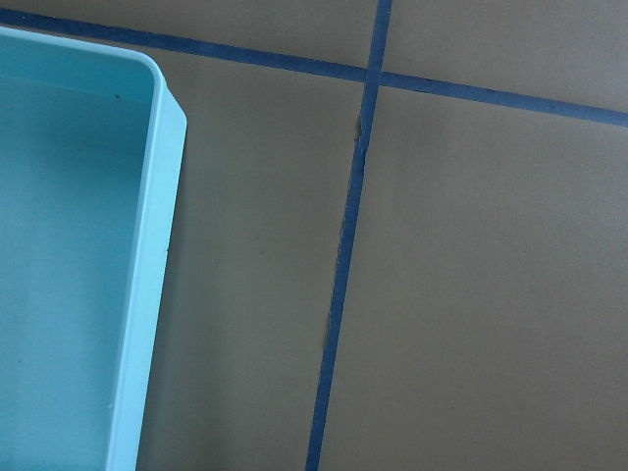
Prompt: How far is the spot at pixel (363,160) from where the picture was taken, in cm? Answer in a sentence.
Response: The spot at pixel (363,160) sits 34.0 cm from the camera.

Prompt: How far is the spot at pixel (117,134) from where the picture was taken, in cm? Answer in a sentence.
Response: The spot at pixel (117,134) sits 32.1 cm from the camera.

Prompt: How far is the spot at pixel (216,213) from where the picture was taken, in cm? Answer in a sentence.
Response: The spot at pixel (216,213) sits 33.6 cm from the camera.

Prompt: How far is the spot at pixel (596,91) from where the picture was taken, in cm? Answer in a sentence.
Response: The spot at pixel (596,91) sits 34.7 cm from the camera.

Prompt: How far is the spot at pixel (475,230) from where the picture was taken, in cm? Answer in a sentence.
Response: The spot at pixel (475,230) sits 35.1 cm from the camera.

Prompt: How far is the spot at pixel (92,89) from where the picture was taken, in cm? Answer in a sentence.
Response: The spot at pixel (92,89) sits 31.0 cm from the camera.

